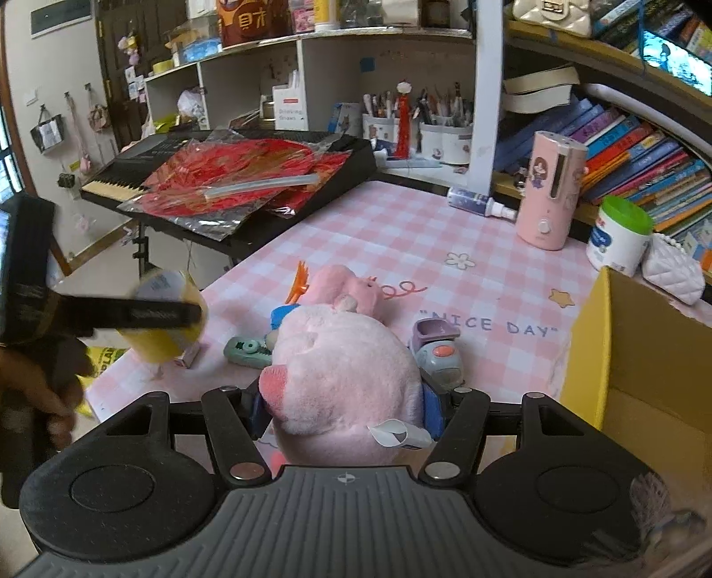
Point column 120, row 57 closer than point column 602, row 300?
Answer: no
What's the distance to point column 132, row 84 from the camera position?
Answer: around 134 cm
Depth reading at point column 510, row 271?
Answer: around 39 cm
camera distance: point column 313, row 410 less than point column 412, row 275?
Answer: yes
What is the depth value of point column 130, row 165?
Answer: around 80 cm
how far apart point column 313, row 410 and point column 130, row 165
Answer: around 104 cm
